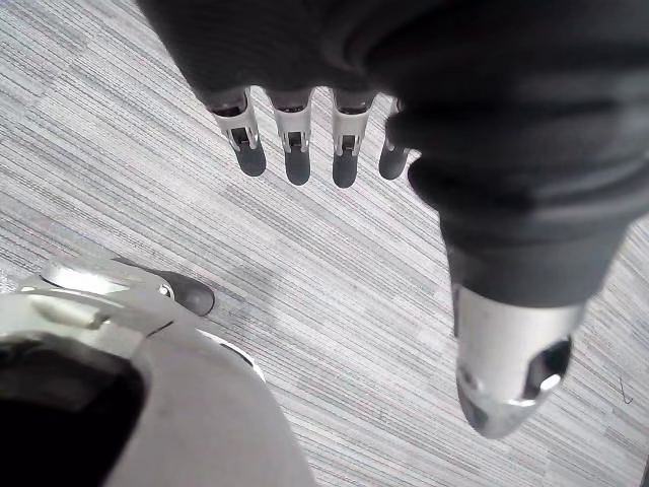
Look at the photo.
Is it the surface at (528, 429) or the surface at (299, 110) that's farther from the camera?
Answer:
the surface at (528, 429)
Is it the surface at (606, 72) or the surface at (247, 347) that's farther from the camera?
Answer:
the surface at (247, 347)
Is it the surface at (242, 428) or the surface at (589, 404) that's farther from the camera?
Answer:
the surface at (589, 404)
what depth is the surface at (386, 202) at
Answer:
I'd say 0.680 m.
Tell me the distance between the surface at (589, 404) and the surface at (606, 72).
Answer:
About 1.071 m, straight-line.
